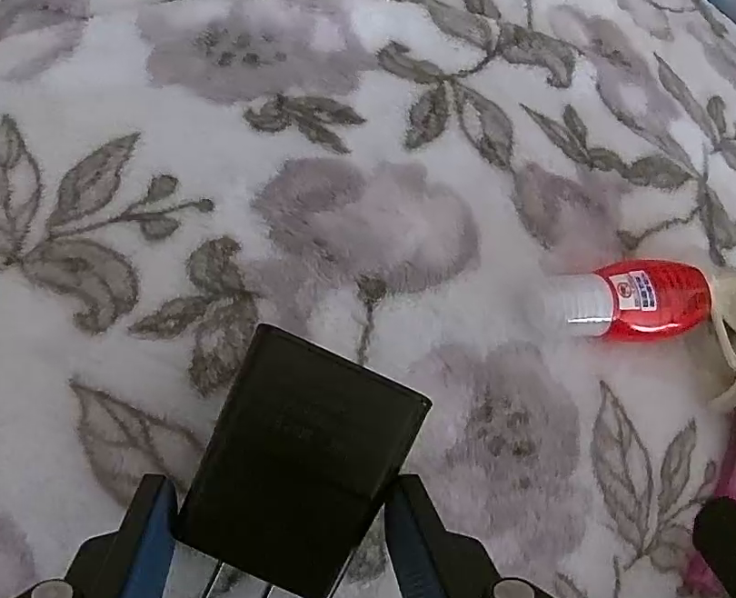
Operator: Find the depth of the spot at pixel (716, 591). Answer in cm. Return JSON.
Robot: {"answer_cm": 15.8}
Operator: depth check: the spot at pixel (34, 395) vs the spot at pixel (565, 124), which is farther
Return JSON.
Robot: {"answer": "spot at pixel (565, 124)"}
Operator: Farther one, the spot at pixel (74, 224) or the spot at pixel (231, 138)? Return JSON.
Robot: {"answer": "spot at pixel (231, 138)"}
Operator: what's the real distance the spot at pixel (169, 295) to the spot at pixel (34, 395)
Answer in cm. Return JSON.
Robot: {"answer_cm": 4.5}
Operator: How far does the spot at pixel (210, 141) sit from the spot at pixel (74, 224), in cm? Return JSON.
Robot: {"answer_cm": 4.8}
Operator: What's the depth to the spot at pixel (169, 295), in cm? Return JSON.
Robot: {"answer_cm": 14.2}
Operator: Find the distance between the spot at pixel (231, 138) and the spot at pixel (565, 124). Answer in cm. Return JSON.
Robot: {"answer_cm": 12.8}
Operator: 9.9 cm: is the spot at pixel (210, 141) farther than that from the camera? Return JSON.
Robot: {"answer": true}
